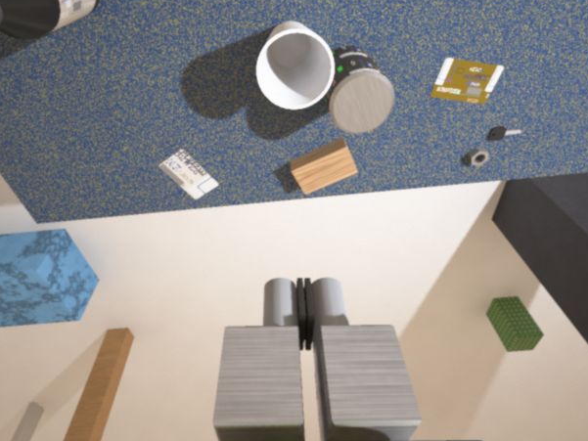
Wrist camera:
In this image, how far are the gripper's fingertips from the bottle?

It measures 345 mm.

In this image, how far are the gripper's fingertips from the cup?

It measures 394 mm.

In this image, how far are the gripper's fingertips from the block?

It measures 412 mm.

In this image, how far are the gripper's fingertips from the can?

It measures 301 mm.

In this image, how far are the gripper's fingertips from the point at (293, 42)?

It measures 393 mm.

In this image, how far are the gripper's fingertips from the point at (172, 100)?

It measures 431 mm.

